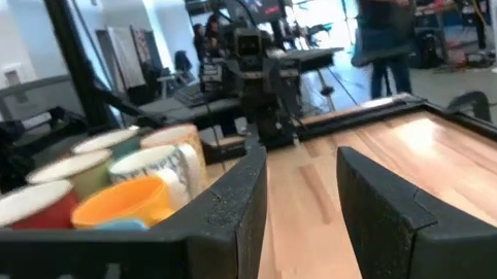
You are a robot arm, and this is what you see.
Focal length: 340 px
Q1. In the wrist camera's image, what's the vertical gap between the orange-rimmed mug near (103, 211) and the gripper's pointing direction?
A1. Move 168 millimetres down.

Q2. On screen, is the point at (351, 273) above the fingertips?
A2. No.

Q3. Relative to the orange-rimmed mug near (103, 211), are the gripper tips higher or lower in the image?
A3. The gripper tips are higher in the image.

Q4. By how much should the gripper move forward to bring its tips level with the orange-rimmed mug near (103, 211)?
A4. Roughly 183 millimetres.

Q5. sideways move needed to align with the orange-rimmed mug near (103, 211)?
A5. Around 186 millimetres to the left.

